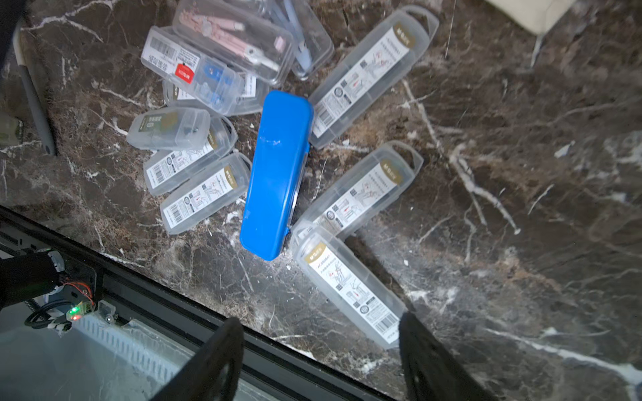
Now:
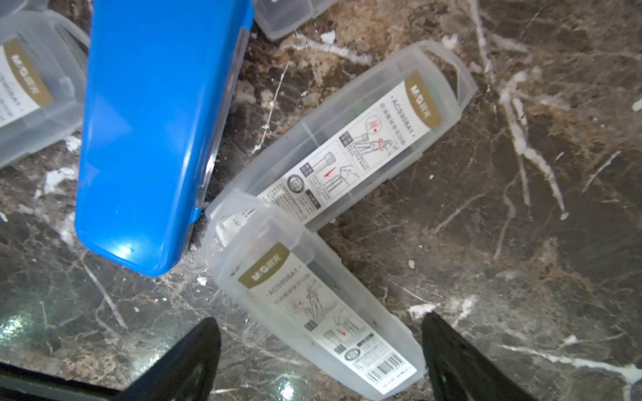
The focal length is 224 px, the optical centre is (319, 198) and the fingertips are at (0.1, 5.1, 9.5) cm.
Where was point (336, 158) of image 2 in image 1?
[349, 201]
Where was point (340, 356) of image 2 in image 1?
[357, 309]
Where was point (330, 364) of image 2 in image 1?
[353, 315]
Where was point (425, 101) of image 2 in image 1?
[392, 171]
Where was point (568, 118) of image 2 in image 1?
[502, 166]
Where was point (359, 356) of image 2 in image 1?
[368, 311]
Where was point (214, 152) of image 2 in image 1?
[295, 202]
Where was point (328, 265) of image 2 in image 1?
[346, 254]
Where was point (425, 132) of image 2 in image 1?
[394, 186]
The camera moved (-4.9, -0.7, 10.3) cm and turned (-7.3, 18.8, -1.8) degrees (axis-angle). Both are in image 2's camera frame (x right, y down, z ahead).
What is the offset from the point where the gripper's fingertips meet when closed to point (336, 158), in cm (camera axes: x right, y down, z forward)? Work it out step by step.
In image 1: (349, 201)
Lens distortion: small
With the camera's turn undone = (349, 201) rotated by (7.3, -18.8, 1.8) degrees = (275, 172)
Parallax in x = 275 - 336 = -61 px
Pixels from centre = 275 - 319 = -44 px
Depth = (focal length × move right - pixels from centre × move ahead) / parallax = (224 × (-4.9) - (-44) × 10.3) / (-61) = (-1097.6 - (-453.2)) / (-61) = -644.4 / (-61) = 10.6 cm
Right of the camera = (x - centre x) × depth / focal length = (336 - 319) × 10.6 / 224 = 0.8 cm
Down from the camera = (y - centre y) × depth / focal length = (158 - 198) × 10.6 / 224 = -1.9 cm
Offset = (right, down, depth) - fingertips = (0.8, -1.9, 10.6) - (0.1, 5.1, 9.5) = (0.7, -7.0, 1.1) cm
If I closed now, would that point be between the fingertips? no
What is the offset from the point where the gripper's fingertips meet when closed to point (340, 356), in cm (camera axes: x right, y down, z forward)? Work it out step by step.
In image 1: (357, 309)
Lens distortion: small
With the camera's turn undone = (357, 309) rotated by (7.3, -18.8, 1.8) degrees = (280, 275)
Parallax in y = 275 - 356 = -81 px
Pixels from centre = 275 - 198 = 77 px
Depth = (focal length × move down - pixels from centre × move ahead) / parallax = (224 × (-0.7) - 77 × 10.3) / (-81) = (-156.8 - 793.1) / (-81) = -949.9 / (-81) = 11.7 cm
Right of the camera ≈ 1.1 cm
Down from the camera ≈ 7.7 cm
Offset = (right, down, depth) - fingertips = (1.1, 7.7, 11.7) - (0.1, 5.1, 9.5) = (1.0, 2.6, 2.2) cm
If I closed now, would that point be between the fingertips? no
